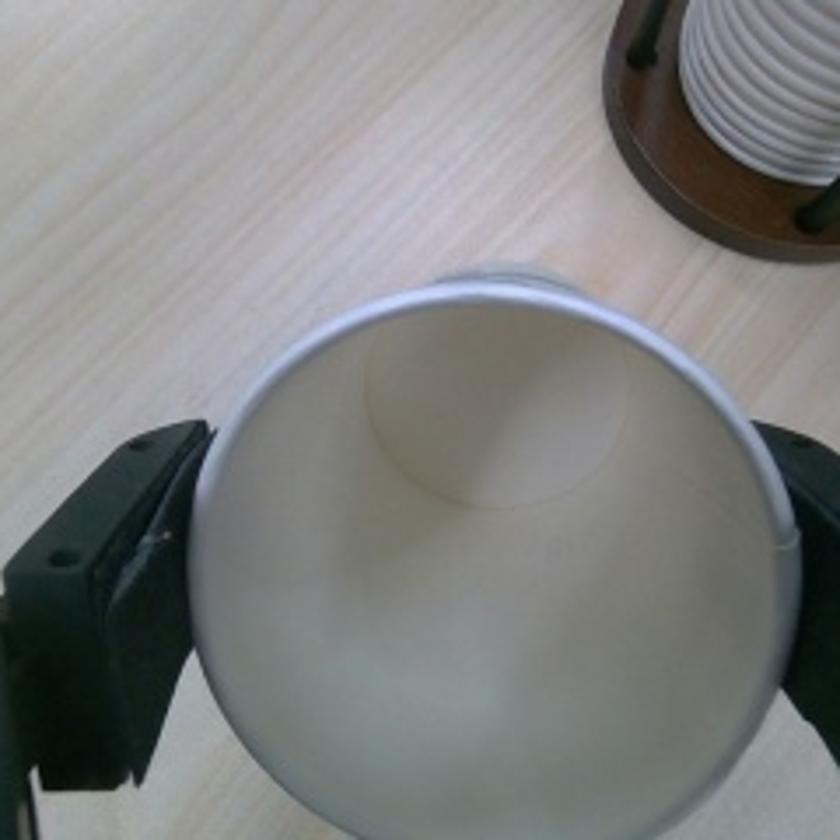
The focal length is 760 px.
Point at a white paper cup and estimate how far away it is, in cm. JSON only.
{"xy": [495, 568], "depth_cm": 12.5}
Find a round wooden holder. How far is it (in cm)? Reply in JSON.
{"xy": [729, 201], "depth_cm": 20.0}
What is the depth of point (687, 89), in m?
0.203
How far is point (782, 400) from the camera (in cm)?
20.1
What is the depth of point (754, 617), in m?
0.082
